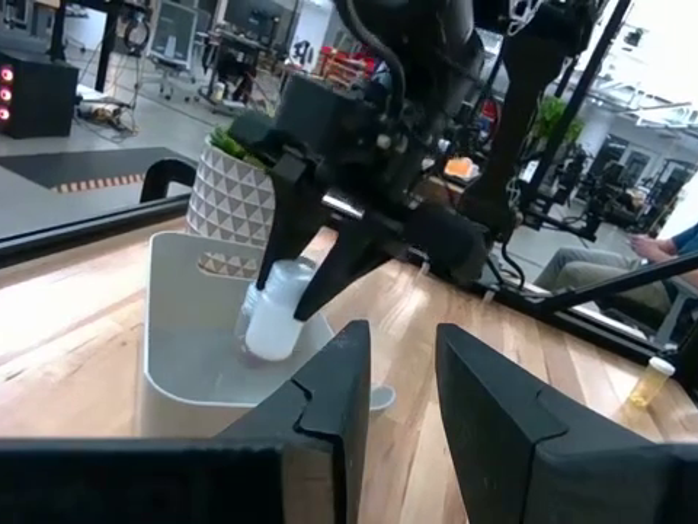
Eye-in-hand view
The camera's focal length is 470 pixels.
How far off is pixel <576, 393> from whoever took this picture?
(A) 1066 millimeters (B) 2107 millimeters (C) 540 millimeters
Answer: (C) 540 millimeters
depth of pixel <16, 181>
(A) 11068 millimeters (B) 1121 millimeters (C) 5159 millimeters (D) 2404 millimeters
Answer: (D) 2404 millimeters
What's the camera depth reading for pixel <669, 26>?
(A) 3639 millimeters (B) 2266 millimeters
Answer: (A) 3639 millimeters
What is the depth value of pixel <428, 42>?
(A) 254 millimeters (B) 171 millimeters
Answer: (A) 254 millimeters
